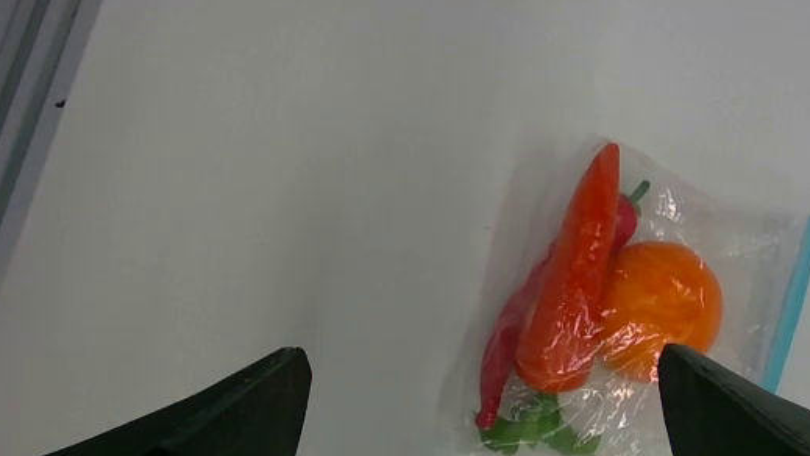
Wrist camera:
- How far off is the red chili near (503, 344) from the hand's fingertips?
- 19.2 centimeters
